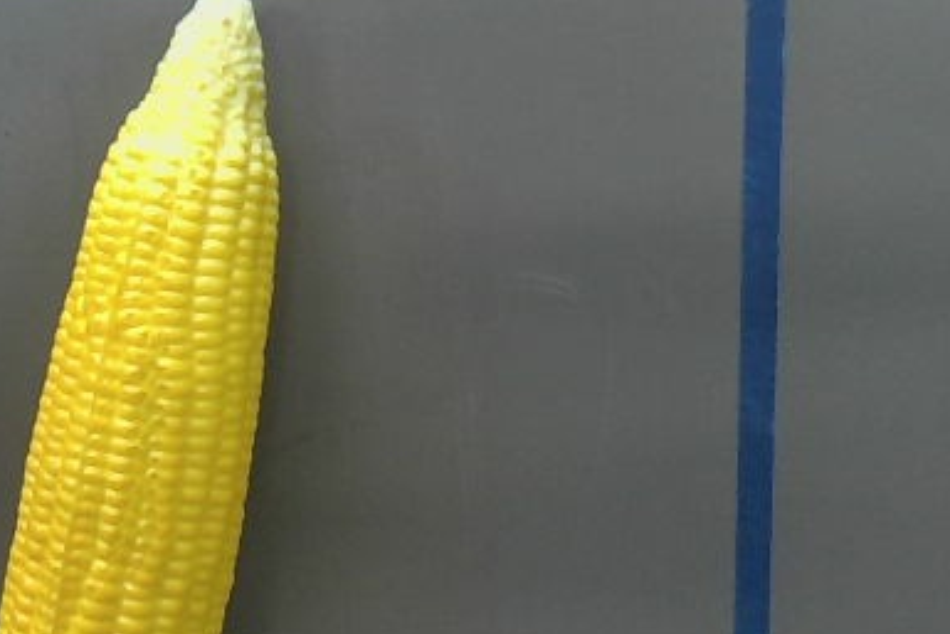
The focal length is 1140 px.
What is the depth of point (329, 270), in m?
0.290
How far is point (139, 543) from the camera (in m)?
0.256
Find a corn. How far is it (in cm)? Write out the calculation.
Location: (139, 452)
Opposite edges: (48, 372), (254, 410)
Apparent size = sqrt((254 - 48)**2 + (410 - 372)**2) = 209 px
Actual size ~ 4.9 cm
Distance = focal length * actual size / apparent size = 1140 * 4.9 / 209 = 26.7 cm
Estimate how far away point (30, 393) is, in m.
0.291
